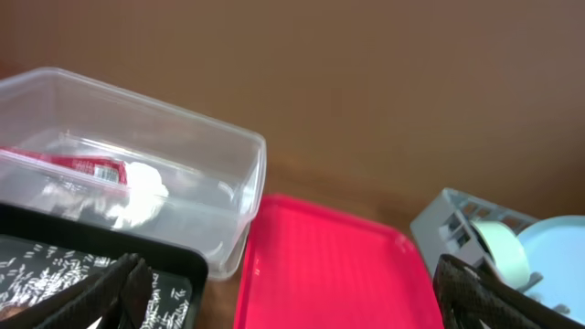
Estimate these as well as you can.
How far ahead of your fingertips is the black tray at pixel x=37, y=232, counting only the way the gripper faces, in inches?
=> 6.7 inches or so.
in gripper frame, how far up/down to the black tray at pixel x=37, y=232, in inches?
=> It's 4.9 inches down in the gripper's frame.
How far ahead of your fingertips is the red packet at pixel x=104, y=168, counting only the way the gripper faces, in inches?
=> 9.8 inches or so.
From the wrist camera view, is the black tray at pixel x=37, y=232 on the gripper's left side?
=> Yes.
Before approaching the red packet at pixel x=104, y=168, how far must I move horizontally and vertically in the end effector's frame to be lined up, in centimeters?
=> The gripper should go 23.0 centimeters left and 8.9 centimeters down.
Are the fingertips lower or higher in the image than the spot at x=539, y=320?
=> The fingertips are higher in the image.
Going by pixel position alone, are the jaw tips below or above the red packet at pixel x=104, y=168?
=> The jaw tips appear below the red packet at pixel x=104, y=168 in the image.
